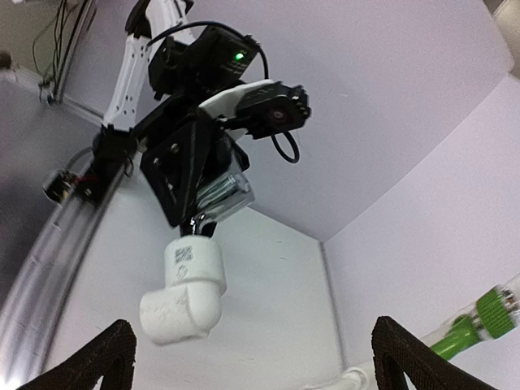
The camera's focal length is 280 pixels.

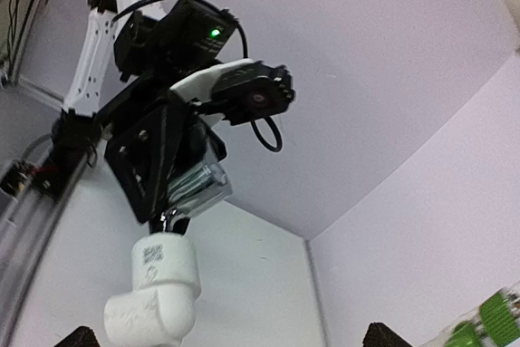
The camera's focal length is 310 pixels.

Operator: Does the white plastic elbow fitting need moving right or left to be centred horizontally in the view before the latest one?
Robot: Right
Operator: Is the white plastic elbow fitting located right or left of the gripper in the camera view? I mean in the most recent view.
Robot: Left
